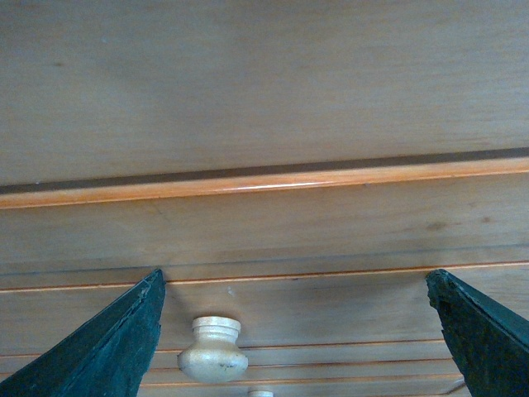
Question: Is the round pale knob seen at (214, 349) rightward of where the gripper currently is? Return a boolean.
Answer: false

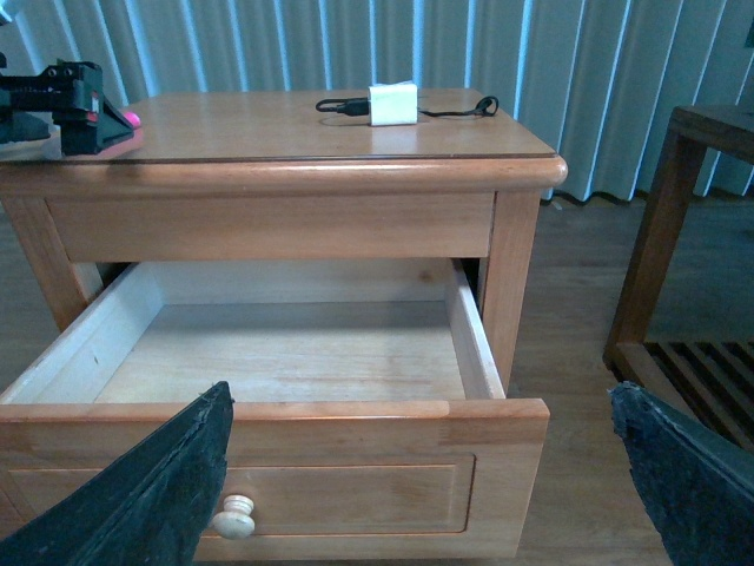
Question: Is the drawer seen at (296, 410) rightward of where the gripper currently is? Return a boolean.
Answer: false

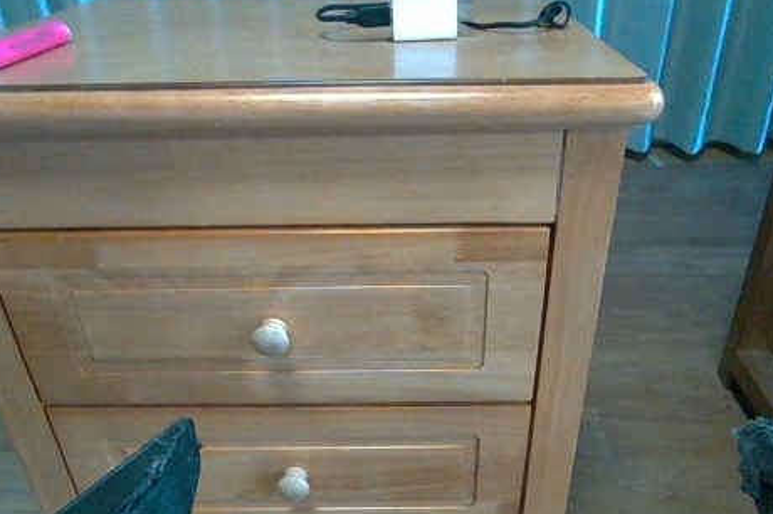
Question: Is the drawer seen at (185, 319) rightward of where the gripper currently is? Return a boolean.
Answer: false

